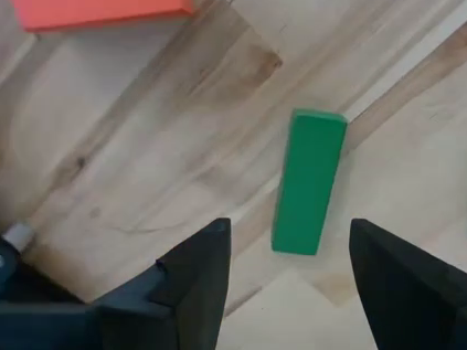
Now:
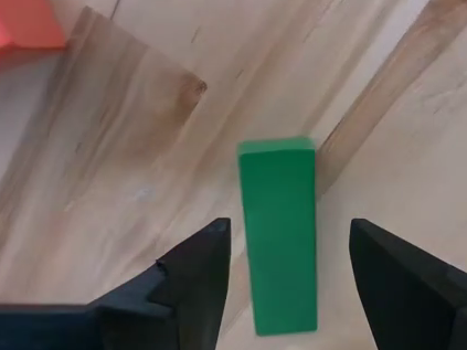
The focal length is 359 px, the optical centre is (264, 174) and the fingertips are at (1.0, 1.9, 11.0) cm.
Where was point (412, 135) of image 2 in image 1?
[412, 129]
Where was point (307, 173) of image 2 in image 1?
[338, 139]
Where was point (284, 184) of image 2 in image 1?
[324, 142]
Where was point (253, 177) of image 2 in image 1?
[300, 133]
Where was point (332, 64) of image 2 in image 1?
[371, 68]
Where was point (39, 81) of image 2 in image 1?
[165, 35]
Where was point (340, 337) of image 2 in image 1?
[328, 271]
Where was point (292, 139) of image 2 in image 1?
[331, 113]
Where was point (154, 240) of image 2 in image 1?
[212, 167]
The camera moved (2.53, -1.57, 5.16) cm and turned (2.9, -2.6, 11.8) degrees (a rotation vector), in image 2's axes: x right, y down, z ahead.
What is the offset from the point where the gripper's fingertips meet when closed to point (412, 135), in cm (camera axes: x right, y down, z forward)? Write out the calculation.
In image 1: (412, 129)
Lens distortion: small
With the camera's turn undone = (412, 129) rotated by (-2.9, 2.6, -11.8) degrees = (419, 115)
Parallax in y = 115 - 135 = -20 px
Pixels from centre = 115 - 174 = -59 px
Depth = (focal length * move down - pixels from centre * move ahead) / parallax = (359 * (-1.57) - (-59) * 5.16) / (-20) = (-563.63 - (-304.44)) / (-20) = -259.19 / (-20) = 13.0 cm
Right of the camera = (x - centre x) * depth / focal length = (412 - 264) * 13.0 / 359 = 5.4 cm
Down from the camera = (y - centre y) * depth / focal length = (135 - 174) * 13.0 / 359 = -1.4 cm
Offset = (right, down, depth) - fingertips = (5.4, -1.4, 13.0) - (1.0, 1.9, 11.0) = (4.4, -3.3, 2.0) cm
Between the fingers? no
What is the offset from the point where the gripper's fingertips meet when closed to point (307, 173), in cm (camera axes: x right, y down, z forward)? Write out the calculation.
In image 1: (338, 139)
Lens distortion: small
With the camera's turn undone = (338, 139) rotated by (-2.9, 2.6, -11.8) degrees = (348, 141)
Parallax in x = 348 - 307 = 41 px
Pixels from centre = 348 - 264 = 84 px
Depth = (focal length * move right - pixels from centre * move ahead) / parallax = (359 * 2.53 - 84 * 5.16) / 41 = (908.27 - 433.44) / 41 = 474.83 / 41 = 11.6 cm
Right of the camera = (x - centre x) * depth / focal length = (307 - 264) * 11.6 / 359 = 1.4 cm
Down from the camera = (y - centre y) * depth / focal length = (173 - 174) * 11.6 / 359 = 0.0 cm
Offset = (right, down, depth) - fingertips = (1.4, 0.0, 11.6) - (1.0, 1.9, 11.0) = (0.4, -1.9, 0.6) cm
Between the fingers? maybe
